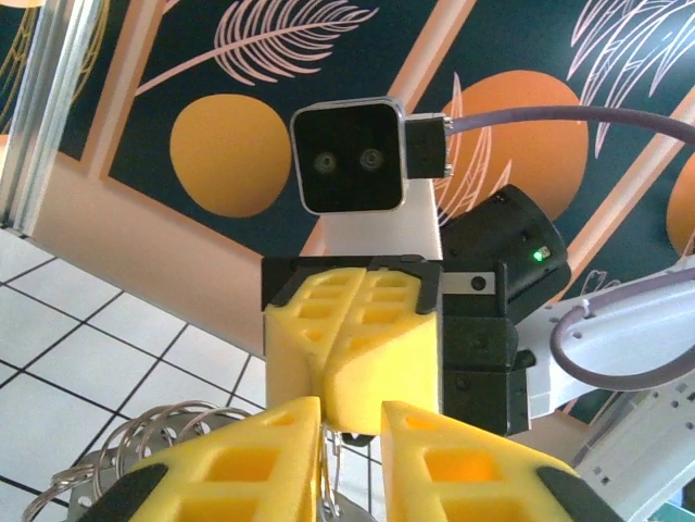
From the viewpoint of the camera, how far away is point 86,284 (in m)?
0.58

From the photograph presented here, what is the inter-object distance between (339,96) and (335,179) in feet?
1.49

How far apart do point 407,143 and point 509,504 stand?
135mm

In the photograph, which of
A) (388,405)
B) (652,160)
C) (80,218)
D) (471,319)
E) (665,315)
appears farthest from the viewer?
(80,218)

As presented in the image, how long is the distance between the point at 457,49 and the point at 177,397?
0.56 meters

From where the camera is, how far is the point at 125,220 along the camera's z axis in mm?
659

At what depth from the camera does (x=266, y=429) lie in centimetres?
7.6

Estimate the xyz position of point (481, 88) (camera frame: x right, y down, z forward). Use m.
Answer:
(0.183, -0.234, 0.574)

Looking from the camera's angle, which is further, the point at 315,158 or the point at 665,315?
the point at 665,315

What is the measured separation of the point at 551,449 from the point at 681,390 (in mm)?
479

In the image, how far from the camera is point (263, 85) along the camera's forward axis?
585 mm

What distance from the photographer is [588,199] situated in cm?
62.2

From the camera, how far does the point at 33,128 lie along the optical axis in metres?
0.59

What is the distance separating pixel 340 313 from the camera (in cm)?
12.0

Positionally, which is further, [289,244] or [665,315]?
[289,244]

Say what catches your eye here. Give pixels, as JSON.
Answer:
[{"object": "keyring", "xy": [142, 438]}]

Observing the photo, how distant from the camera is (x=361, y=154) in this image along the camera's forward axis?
0.17 metres

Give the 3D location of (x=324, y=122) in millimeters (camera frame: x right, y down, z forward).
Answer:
(-8, -55, 168)
